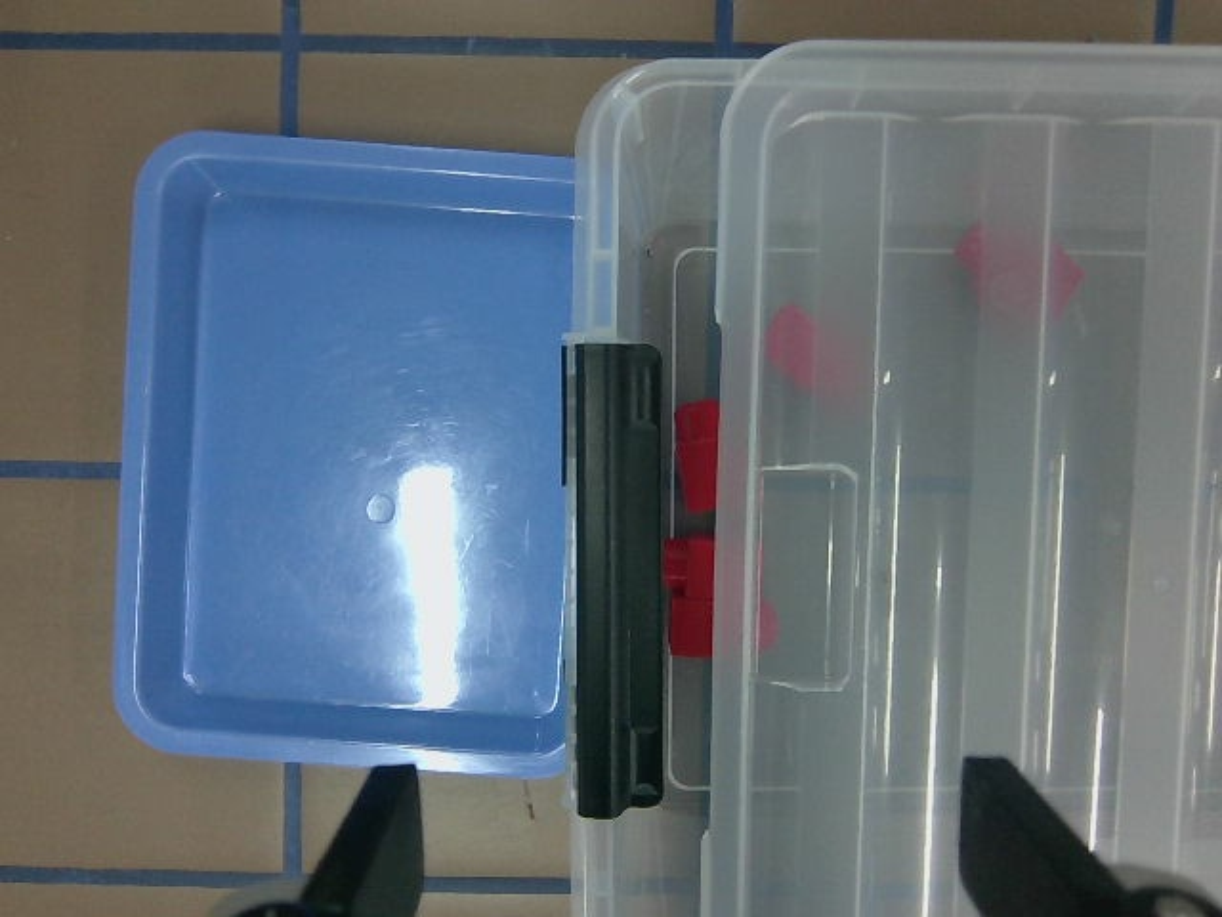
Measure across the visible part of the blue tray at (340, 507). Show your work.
Physical size ≈ 33.2 cm
Edges: (336, 763), (361, 143)
Size in pixels = √((361 − 336)² + (763 − 143)²) = 621 px
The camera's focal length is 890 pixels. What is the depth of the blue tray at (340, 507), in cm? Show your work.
Depth = focal length × physical size ÷ size in pixels = 890 × 33.2 ÷ 621 = 47.6 cm
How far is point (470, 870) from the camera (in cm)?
51.3
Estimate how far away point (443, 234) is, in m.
0.491
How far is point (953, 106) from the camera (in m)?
0.329
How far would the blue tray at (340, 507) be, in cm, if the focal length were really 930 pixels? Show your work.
Depth = focal length × physical size ÷ size in pixels = 930 × 33.2 ÷ 621 = 49.7 cm
